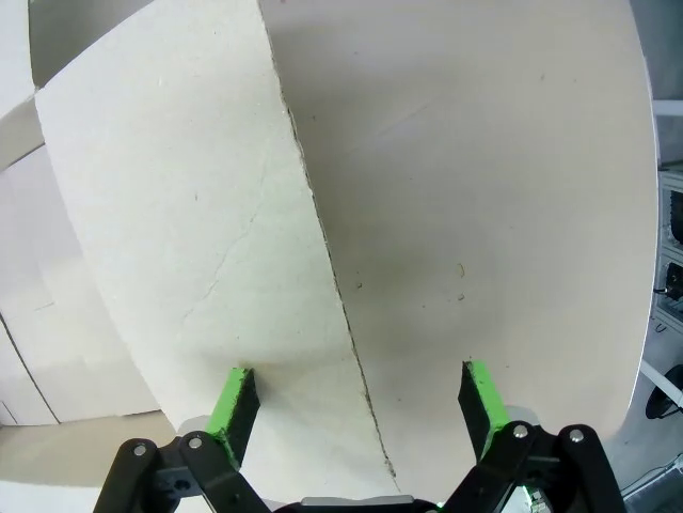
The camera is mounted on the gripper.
What distance is point (645,311) from the camera at? Answer: around 0.315 metres
When you look at this picture and think about how far things are from the camera, which would you say is nearer, point (560,275) or point (533,20)? Answer: point (533,20)
Any idea how far point (446,248) is from point (645,311)? Answer: around 0.252 metres
distance camera point (446,248) Answer: around 0.278 metres
How far does point (115,341) lie from the point of view of this shot? Answer: around 0.282 metres
Could you check which is nearer to the camera, point (401,234) or point (161,383)? Answer: point (161,383)
From point (533,20), how far is point (401,234)? Answer: around 0.197 metres
